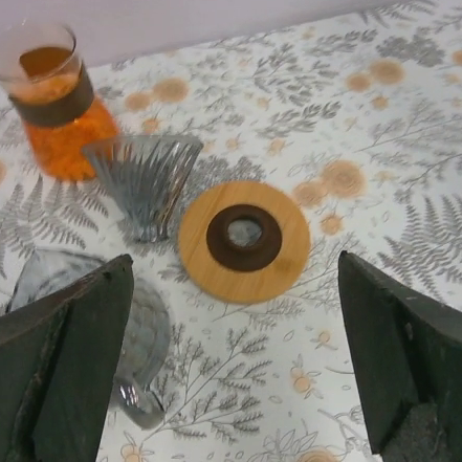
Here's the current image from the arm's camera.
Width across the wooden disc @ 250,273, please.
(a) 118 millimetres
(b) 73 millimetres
a
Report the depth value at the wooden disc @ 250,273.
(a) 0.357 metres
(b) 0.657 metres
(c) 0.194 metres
a
